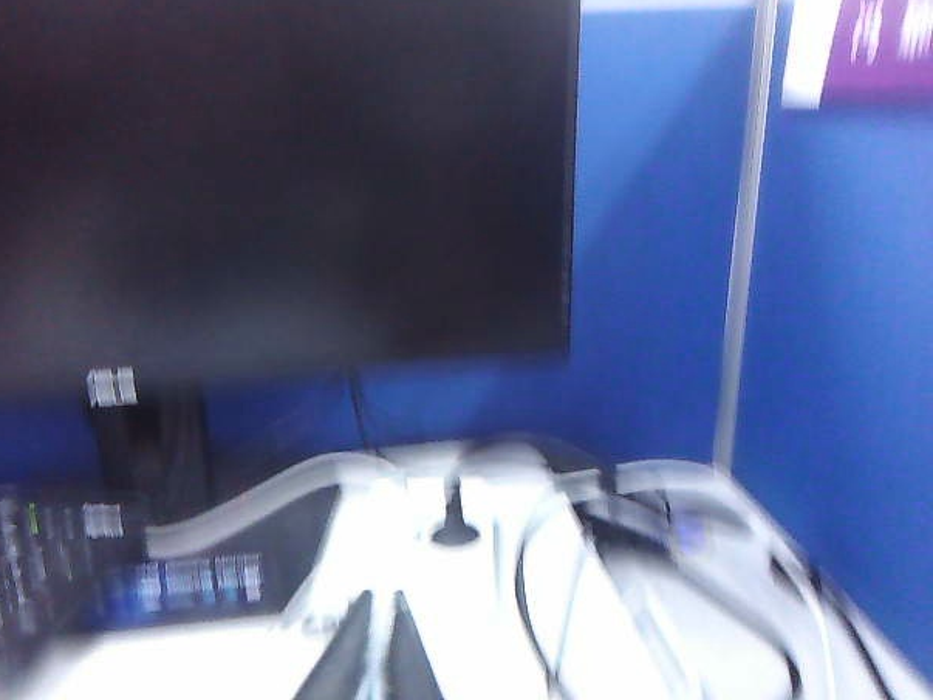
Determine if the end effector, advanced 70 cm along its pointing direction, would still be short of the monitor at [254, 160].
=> no
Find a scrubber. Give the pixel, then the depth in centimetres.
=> I can't tell, because I don't see any scrubber.
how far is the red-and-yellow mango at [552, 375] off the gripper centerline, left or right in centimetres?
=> I don't see the red-and-yellow mango anywhere in the frame.
